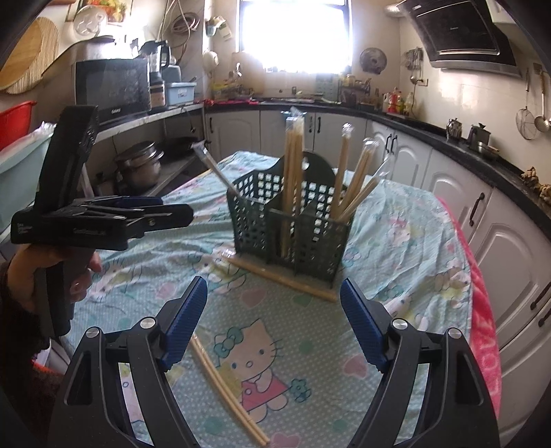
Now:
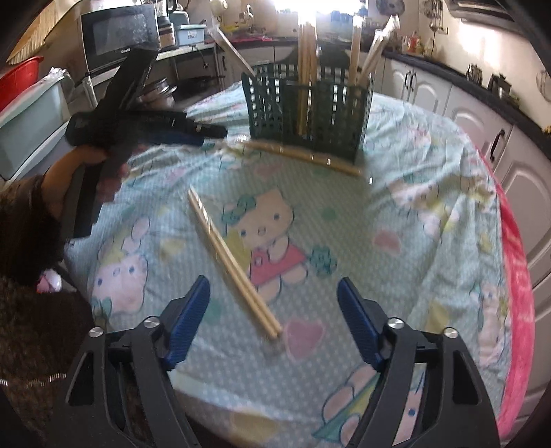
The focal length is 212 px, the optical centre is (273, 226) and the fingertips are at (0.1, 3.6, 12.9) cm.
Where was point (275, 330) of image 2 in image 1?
[264, 440]
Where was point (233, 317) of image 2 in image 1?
[232, 432]
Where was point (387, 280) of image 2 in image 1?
[352, 399]
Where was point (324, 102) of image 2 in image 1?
[306, 232]
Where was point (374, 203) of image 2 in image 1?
[348, 328]
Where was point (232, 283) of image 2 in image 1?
[227, 405]
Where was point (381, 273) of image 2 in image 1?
[347, 395]
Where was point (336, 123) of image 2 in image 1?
[317, 250]
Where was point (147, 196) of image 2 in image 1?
[141, 310]
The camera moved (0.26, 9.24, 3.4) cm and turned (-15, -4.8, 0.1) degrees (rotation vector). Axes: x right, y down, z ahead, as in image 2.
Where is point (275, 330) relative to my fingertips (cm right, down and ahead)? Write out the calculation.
In image 1: (264, 440)
Lens distortion: too large to triangulate
Estimated depth ≈ 13.4 cm
Right of the camera ≈ 0.1 cm
Down from the camera ≈ 7.2 cm
Offset = (right, down, depth) - fingertips = (0.1, 7.2, 13.4) - (0.1, 3.6, 12.9) = (0.0, 3.6, 0.5) cm
Would closing now pinch that exact spot? no
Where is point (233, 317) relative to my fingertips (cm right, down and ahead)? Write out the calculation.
In image 1: (232, 432)
Lens distortion: too large to triangulate
Estimated depth ≈ 14.6 cm
Right of the camera ≈ -3.0 cm
Down from the camera ≈ 6.8 cm
Offset = (right, down, depth) - fingertips = (-3.0, 6.8, 14.6) - (0.1, 3.6, 12.9) = (-3.1, 3.2, 1.7) cm
Would closing now pinch that exact spot? no
